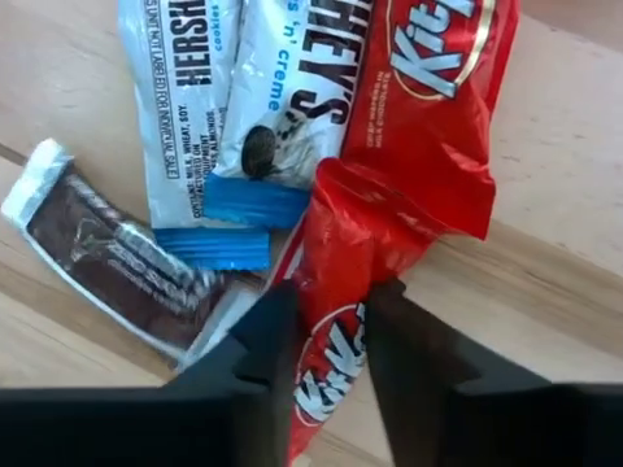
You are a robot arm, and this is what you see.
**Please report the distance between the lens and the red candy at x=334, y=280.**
0.091 meters or so.

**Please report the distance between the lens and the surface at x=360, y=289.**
0.093 meters or so.

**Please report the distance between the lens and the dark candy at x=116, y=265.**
0.114 meters or so.

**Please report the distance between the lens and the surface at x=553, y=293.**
0.107 meters or so.

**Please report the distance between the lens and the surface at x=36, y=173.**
0.113 meters or so.

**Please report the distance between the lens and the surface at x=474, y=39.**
0.077 meters or so.

